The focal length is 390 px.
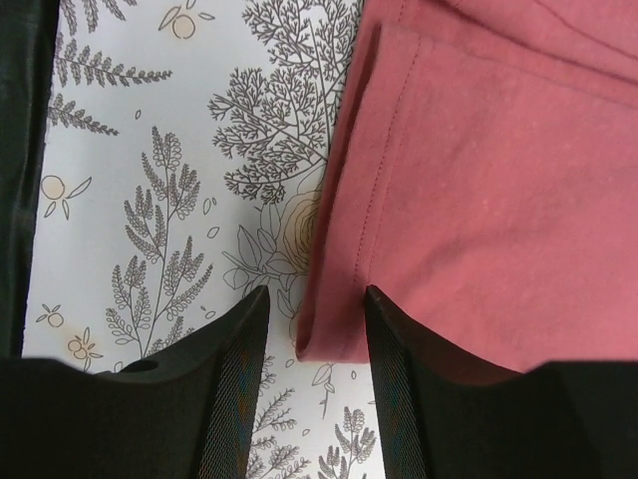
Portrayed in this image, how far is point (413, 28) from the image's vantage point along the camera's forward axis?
0.457ft

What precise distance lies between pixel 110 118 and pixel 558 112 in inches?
6.75

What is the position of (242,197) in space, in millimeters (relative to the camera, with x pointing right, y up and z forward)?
(-29, 18, 149)

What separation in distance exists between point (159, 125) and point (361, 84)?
74 millimetres

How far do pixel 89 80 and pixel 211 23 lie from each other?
4.6 centimetres

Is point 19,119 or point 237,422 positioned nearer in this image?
point 237,422

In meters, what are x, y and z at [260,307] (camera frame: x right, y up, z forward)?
(-0.019, -0.020, 0.126)

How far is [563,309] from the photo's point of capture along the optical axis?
181mm

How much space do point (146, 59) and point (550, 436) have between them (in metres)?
0.150

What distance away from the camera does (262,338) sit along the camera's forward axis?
129 millimetres

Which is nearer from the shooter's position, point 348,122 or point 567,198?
point 348,122

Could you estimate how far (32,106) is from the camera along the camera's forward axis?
132 millimetres

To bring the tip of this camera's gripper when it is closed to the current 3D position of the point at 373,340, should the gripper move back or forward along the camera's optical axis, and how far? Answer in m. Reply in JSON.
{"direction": "back", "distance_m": 0.028}

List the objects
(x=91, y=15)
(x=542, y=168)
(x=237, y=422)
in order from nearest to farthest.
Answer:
(x=237, y=422) → (x=91, y=15) → (x=542, y=168)

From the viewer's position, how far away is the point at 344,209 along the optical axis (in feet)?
0.481

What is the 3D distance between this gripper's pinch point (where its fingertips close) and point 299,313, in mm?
20

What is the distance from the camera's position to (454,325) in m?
0.175

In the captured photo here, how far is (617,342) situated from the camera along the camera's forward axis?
191 millimetres

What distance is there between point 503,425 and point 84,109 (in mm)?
152

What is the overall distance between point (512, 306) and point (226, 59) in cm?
15.8

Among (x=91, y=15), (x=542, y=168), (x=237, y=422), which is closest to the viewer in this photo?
(x=237, y=422)

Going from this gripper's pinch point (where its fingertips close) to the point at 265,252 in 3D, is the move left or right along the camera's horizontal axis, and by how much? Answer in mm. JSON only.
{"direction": "left", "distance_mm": 20}

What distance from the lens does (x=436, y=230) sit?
16.0 cm

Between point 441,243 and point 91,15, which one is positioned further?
point 441,243

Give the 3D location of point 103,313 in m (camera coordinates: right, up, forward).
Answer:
(-0.086, -0.028, 0.154)

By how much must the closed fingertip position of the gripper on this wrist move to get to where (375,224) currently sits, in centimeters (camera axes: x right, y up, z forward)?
(2.3, 2.7, 0.2)

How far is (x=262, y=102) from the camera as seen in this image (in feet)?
0.463
